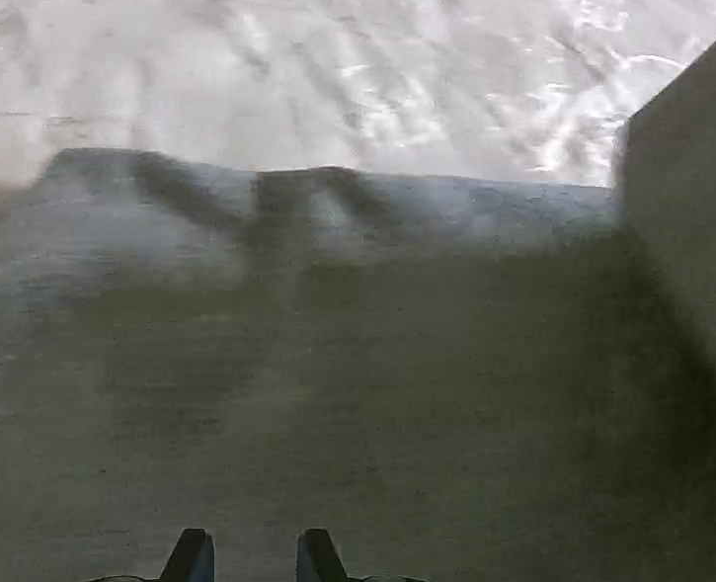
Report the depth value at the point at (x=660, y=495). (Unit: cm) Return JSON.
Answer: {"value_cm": 22.4}
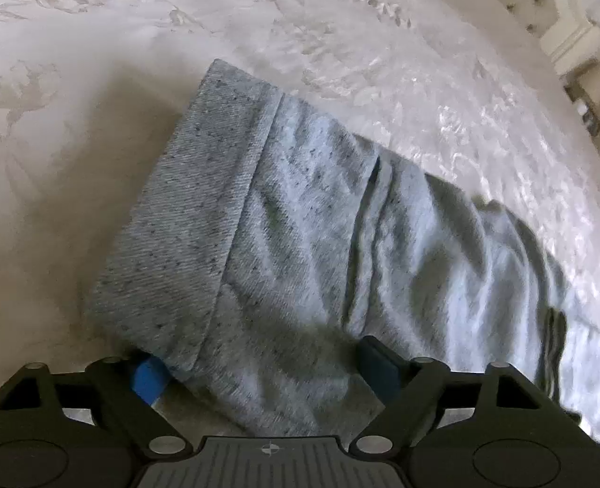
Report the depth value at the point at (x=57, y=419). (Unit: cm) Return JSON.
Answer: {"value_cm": 5.5}
